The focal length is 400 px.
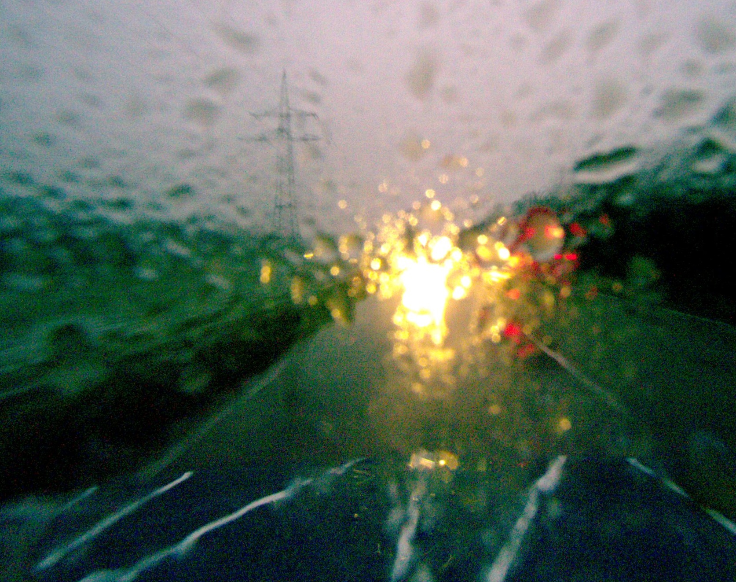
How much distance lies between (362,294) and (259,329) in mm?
7285

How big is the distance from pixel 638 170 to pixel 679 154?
2.00 meters

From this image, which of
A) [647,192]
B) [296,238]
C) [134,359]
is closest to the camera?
[134,359]

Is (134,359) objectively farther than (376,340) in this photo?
Yes

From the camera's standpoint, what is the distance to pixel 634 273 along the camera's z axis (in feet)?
57.9

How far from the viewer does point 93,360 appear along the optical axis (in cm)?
1322

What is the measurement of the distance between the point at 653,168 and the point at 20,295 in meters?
47.5

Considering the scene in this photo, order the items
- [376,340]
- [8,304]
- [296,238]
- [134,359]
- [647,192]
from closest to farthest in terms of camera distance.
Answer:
[376,340] → [134,359] → [647,192] → [8,304] → [296,238]

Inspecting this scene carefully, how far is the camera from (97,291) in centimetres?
4003

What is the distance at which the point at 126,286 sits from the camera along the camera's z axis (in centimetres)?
4443

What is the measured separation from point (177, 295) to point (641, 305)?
31.5 meters

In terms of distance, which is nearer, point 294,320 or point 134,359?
point 294,320

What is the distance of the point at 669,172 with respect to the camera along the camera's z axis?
1555cm

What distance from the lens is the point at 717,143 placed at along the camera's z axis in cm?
1568

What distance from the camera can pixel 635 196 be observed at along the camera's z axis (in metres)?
18.3

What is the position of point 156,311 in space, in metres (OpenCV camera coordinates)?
(-11.54, 0.97, 24.91)

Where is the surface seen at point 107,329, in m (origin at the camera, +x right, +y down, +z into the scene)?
(-11.00, 1.53, 19.60)

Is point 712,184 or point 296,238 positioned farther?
point 296,238

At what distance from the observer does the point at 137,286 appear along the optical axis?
45.5 metres

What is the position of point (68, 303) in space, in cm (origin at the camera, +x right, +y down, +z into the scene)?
(-1951, 61, 3042)

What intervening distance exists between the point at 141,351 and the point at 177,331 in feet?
10.5

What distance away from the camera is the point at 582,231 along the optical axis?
1035 centimetres

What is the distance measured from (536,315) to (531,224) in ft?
8.62
